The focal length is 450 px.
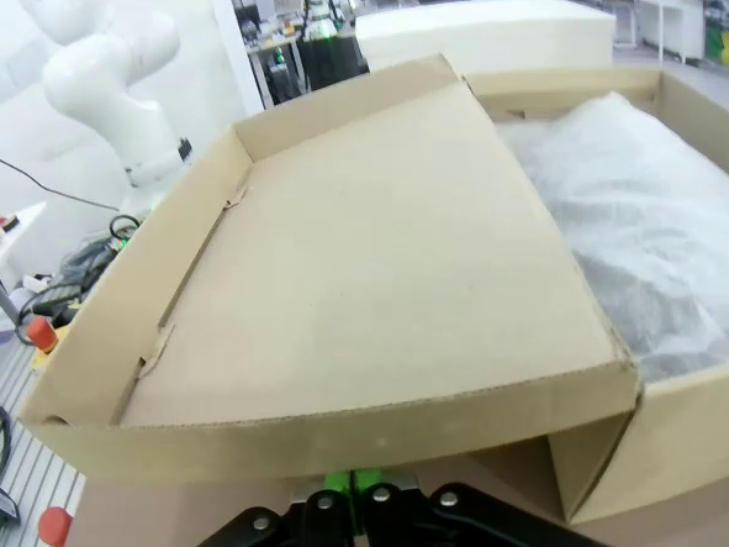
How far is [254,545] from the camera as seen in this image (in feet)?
0.264

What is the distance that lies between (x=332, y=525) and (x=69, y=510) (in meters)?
0.453

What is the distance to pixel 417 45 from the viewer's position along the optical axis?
475 mm

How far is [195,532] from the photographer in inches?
8.05

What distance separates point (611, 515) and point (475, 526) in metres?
0.133

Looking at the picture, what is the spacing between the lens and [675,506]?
153mm

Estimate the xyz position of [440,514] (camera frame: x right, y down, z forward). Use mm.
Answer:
(17, 51, 85)

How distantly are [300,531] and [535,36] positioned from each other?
52.4 centimetres

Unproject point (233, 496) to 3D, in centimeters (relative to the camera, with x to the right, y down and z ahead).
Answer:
(-7.1, 12.2, 21.9)

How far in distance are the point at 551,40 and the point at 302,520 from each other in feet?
1.733

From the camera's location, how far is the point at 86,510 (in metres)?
0.224

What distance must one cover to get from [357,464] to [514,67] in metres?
0.496

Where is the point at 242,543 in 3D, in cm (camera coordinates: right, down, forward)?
(-2.5, 5.6, 8.0)

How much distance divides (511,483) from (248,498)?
0.448ft

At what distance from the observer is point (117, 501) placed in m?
0.227

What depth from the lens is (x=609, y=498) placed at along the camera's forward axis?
0.144m

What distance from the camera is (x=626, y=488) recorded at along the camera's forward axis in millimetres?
139

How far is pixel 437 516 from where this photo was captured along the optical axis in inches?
3.36
